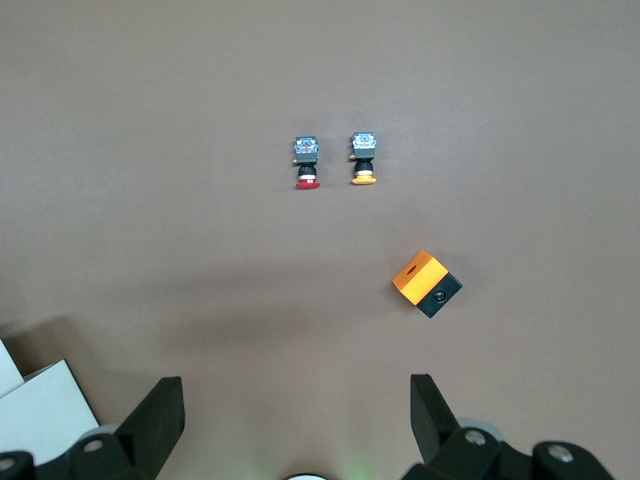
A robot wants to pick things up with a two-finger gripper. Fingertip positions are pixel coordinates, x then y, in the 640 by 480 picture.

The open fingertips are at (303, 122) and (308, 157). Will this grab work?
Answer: No

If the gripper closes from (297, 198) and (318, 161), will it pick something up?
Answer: No

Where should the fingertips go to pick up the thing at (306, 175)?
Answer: [[291, 164], [323, 163]]

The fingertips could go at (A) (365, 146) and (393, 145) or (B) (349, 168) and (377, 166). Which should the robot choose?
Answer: B

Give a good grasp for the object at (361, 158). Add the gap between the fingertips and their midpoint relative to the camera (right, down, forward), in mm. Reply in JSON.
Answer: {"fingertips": [[346, 160], [379, 159]], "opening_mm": 53, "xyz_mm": [64, -131, 617]}

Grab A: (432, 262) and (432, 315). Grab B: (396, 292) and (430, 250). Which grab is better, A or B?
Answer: B

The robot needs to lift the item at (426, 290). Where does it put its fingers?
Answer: [[416, 311], [449, 267]]

